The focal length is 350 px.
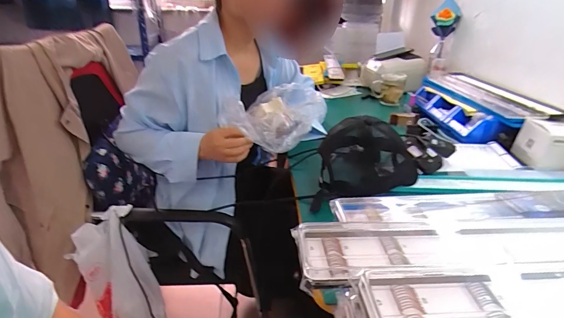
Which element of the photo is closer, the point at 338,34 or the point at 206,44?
the point at 206,44

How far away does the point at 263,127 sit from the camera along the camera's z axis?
769 mm

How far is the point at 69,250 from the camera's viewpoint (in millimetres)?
789

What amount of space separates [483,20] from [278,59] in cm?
84.5

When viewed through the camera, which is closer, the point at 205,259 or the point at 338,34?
the point at 205,259

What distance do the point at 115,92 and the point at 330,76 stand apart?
921 millimetres

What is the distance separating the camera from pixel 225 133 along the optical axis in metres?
0.778

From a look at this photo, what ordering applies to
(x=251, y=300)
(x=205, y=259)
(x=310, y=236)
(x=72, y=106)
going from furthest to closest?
1. (x=251, y=300)
2. (x=205, y=259)
3. (x=72, y=106)
4. (x=310, y=236)

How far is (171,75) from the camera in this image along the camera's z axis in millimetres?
804

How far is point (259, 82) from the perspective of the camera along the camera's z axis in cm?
107.9

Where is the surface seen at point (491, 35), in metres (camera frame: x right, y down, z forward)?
(0.792, -0.464, 1.334)

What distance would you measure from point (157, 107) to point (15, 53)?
0.305m

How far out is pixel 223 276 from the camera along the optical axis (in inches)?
36.34

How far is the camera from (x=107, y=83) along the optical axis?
104.3 centimetres

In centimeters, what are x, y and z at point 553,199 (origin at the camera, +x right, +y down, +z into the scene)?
(30.1, 4.5, 39.2)

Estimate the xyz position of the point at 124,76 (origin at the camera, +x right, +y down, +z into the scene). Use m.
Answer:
(-0.472, -0.247, 1.056)

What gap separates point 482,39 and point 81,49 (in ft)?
4.431

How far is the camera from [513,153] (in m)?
0.909

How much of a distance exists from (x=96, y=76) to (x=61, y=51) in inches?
7.09

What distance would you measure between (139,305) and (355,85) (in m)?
1.303

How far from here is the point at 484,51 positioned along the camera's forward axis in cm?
135.3

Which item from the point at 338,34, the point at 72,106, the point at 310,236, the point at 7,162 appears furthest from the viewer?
the point at 338,34

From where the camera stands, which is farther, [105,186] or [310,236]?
[105,186]
